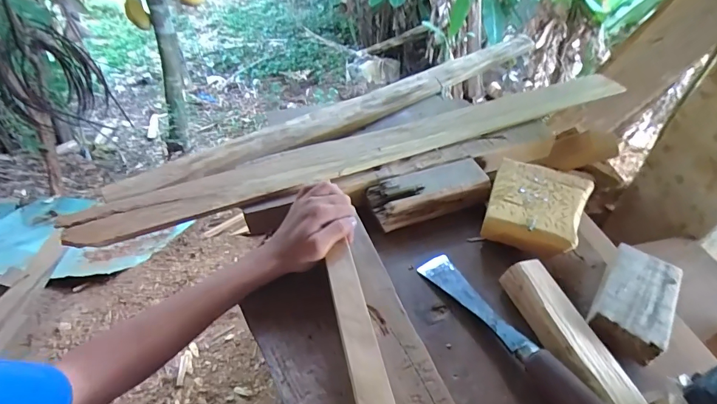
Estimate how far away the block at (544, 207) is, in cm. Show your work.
Edges: (490, 195), (580, 221)
Real size ≈ 11.8 cm
Size in pixels = √((580 − 490)² + (221 − 195)²) = 94 px
Focal length ≈ 400 px
Distance = focal length × real size ÷ size in pixels = 400 × 11.8 ÷ 94 = 50.2 cm
